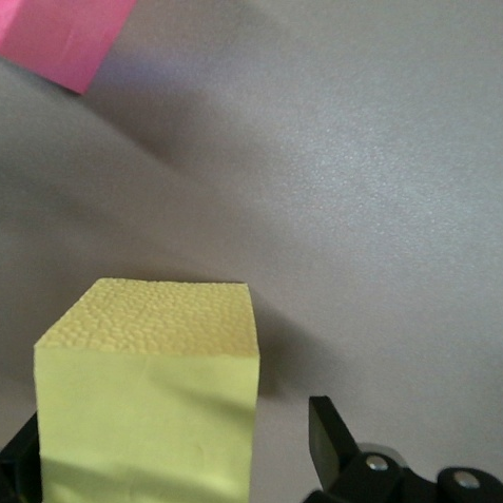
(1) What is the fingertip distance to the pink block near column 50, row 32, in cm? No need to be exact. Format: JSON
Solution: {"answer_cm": 14}
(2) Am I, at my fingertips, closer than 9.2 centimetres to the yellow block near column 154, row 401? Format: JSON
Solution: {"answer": true}
